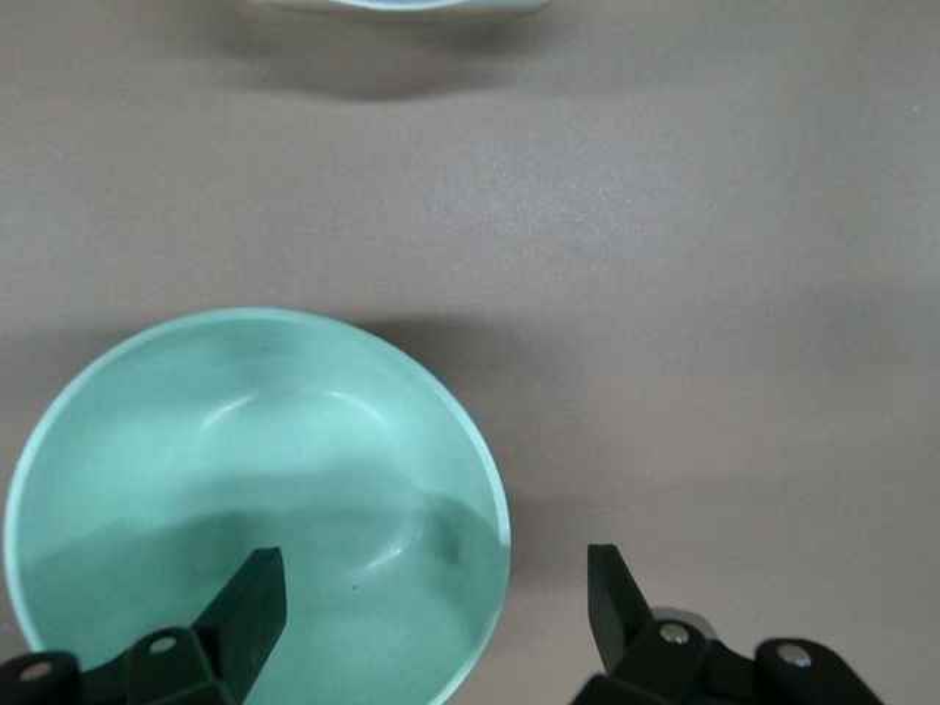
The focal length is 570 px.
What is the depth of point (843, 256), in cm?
20.3
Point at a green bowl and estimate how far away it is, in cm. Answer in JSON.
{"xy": [232, 432], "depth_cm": 19.3}
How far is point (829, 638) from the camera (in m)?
0.221
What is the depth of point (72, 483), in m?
0.166
